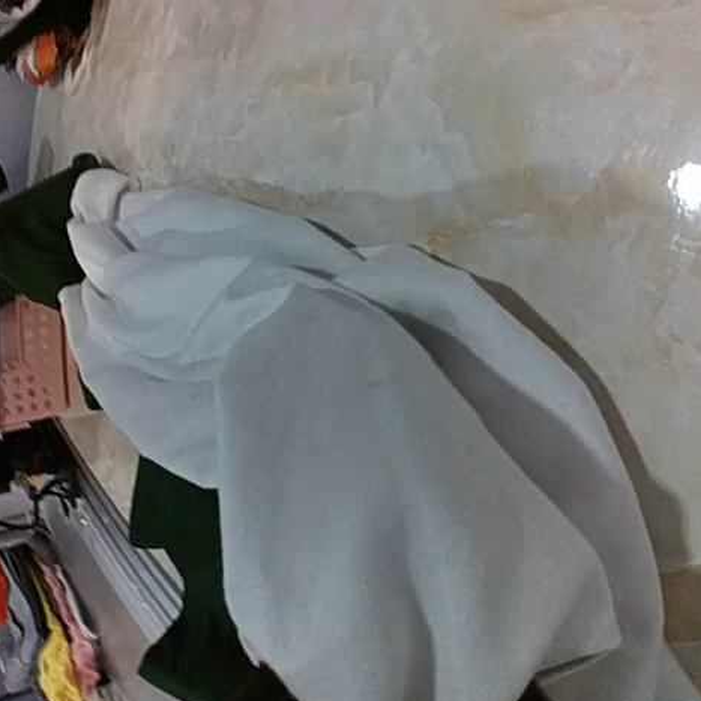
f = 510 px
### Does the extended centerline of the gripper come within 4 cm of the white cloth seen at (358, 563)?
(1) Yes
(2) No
1

